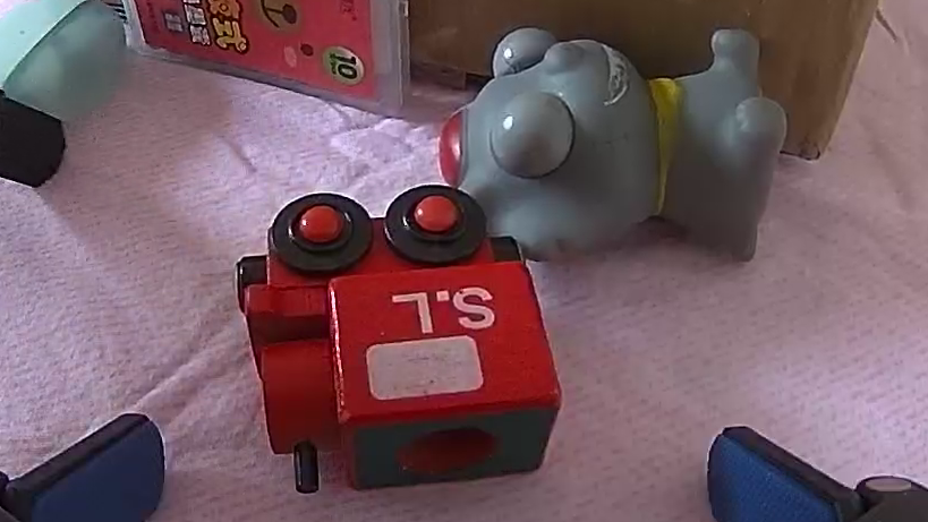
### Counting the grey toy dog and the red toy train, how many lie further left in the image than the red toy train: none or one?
none

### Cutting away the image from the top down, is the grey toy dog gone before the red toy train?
yes

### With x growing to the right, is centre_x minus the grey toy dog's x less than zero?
yes

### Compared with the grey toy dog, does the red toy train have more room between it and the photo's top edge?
yes

